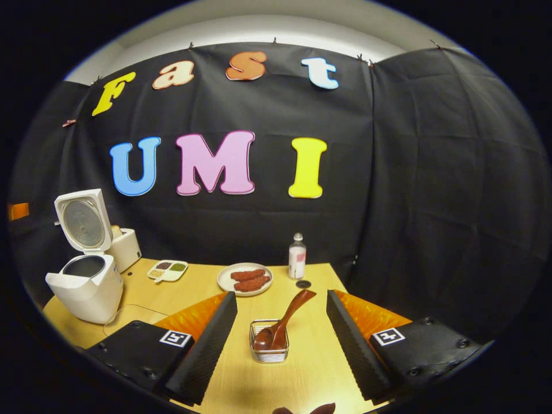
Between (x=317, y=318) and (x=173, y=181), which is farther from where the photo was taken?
(x=173, y=181)

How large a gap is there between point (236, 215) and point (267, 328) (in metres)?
0.57

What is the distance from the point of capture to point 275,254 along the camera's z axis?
85.1 centimetres

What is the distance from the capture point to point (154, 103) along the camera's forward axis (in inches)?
24.77

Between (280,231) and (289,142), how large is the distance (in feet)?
1.49

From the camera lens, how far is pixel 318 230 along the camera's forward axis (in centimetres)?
85.5

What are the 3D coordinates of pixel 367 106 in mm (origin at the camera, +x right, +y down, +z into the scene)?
(494, -628, 772)

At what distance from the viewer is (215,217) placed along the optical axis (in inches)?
31.00

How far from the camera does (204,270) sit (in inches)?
26.54

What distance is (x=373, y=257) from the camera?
2.711ft

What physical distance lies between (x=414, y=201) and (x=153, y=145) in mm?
1220

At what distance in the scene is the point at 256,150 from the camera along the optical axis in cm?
75.1

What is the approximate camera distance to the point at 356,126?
2.584ft

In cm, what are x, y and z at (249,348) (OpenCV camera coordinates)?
(-6.5, 37.3, 30.4)

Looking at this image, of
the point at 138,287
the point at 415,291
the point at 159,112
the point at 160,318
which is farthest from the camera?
the point at 159,112

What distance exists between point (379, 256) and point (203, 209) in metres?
0.88

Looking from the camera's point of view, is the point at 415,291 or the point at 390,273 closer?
the point at 415,291

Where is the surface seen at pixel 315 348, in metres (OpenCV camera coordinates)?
(0.087, 0.369, 0.296)

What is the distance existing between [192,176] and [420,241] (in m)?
1.04

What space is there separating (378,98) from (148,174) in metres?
1.28

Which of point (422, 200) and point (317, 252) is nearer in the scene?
point (422, 200)

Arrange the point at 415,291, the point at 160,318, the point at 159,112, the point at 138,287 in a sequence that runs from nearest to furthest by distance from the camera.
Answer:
the point at 160,318
the point at 138,287
the point at 415,291
the point at 159,112

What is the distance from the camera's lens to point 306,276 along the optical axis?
63.1cm
